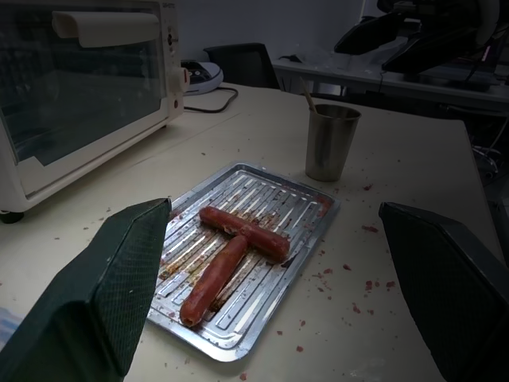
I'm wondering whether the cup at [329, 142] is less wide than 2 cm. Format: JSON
{"estimate": false}

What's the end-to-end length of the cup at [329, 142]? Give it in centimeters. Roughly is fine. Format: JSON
{"estimate_cm": 10}

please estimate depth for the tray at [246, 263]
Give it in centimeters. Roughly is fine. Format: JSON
{"estimate_cm": 26}

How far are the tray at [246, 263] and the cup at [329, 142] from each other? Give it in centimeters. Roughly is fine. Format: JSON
{"estimate_cm": 19}

